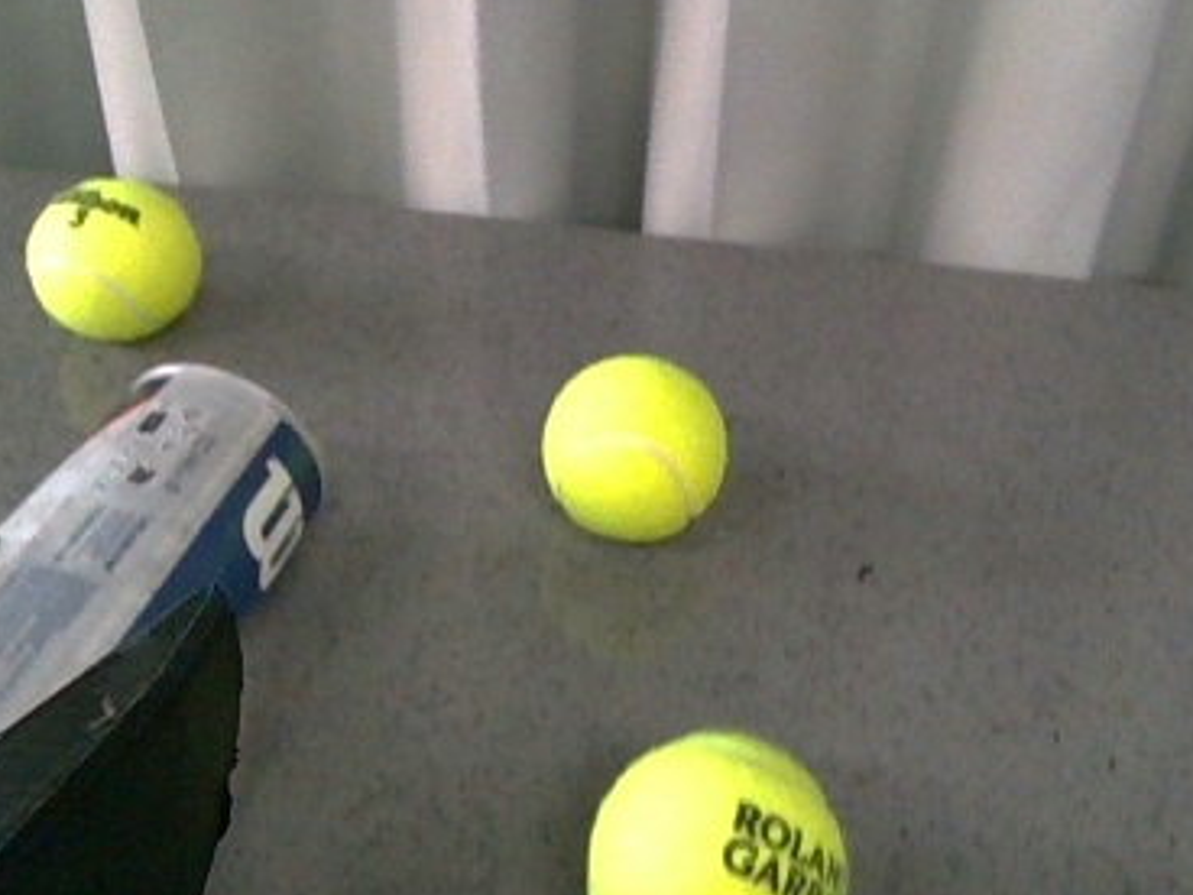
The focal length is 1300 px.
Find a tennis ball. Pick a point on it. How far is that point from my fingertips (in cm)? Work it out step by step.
Where the fingertips would meet: at (757, 633), depth ~ 10.0 cm
Tennis ball: at (714, 838), depth ~ 30.6 cm
Ahead = object depth - fingertip depth = 30.6 - 10.0 = 20.6 cm
Right of the fingertips ~ 0.6 cm
Down from the fingertips ~ 9.5 cm
Total distance = sqrt(ahead**2 + right**2 + down**2) = sqrt(20.6**2 + 0.6**2 + 9.5**2) = 22.7 cm
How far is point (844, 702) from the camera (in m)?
0.429
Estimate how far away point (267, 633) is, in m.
0.435
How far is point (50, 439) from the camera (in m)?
0.509
